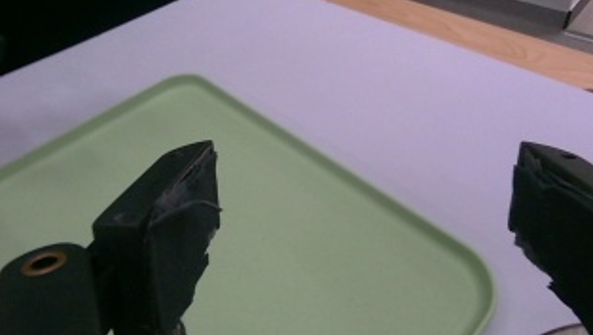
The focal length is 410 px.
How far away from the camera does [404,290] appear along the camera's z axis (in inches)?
10.31

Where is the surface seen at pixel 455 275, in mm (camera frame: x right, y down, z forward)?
(103, 70, 262)

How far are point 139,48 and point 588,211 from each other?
0.550 m

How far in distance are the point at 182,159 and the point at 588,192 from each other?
79mm

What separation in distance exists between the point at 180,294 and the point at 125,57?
1.652 feet

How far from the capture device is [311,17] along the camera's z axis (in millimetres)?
528

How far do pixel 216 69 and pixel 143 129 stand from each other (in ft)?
0.371

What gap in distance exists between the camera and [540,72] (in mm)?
421

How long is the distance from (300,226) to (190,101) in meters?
0.204

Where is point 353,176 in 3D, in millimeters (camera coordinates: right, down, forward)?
(45, 7, 321)

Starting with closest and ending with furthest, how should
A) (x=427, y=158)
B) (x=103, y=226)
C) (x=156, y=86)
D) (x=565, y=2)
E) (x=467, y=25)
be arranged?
(x=103, y=226), (x=427, y=158), (x=156, y=86), (x=467, y=25), (x=565, y=2)

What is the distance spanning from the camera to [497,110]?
0.362 meters

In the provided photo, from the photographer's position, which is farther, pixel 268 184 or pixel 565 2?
pixel 565 2

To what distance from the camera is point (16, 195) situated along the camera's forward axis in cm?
37.6

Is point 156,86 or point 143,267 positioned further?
point 156,86

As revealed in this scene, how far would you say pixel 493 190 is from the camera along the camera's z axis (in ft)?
1.003

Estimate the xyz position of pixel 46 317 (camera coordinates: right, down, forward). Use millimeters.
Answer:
(-32, 19, 56)

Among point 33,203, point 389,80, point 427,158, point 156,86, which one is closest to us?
point 427,158

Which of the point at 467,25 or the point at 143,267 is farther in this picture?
the point at 467,25

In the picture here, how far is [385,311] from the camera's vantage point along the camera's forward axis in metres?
0.255

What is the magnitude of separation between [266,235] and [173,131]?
0.161m

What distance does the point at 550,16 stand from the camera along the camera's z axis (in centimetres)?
154.1

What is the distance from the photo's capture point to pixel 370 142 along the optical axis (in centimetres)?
35.9
